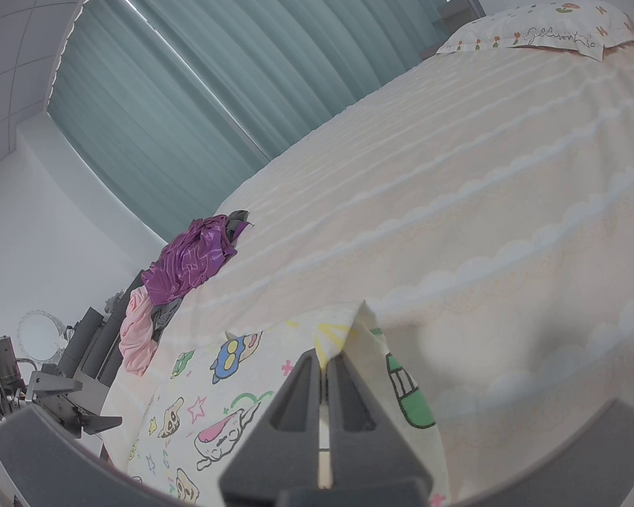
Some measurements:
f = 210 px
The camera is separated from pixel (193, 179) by 158.9 centimetres.
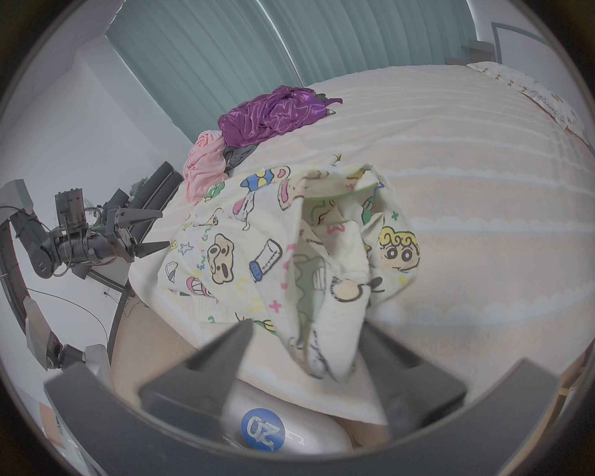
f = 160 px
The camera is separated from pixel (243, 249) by 13.4 centimetres.
